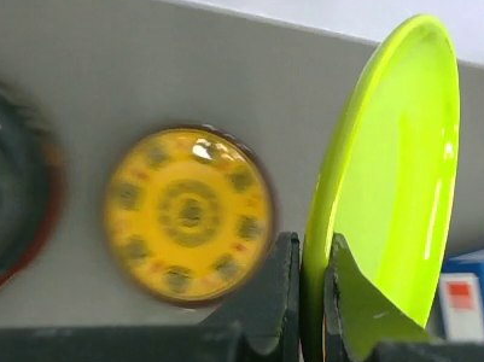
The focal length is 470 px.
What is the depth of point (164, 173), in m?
0.378
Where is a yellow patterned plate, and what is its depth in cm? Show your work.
Location: (190, 203)
Opposite edges: (129, 273), (249, 153)
Span in pixels = √((249 - 129)² + (273 - 153)²) = 170 px
Physical span ≈ 14.2 cm
Distance = focal length × physical span / span in pixels = 470 × 14.2 / 170 = 39.3 cm
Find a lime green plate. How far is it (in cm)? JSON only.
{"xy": [389, 169], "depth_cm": 19.9}
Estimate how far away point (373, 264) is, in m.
0.201
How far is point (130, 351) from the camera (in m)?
0.033
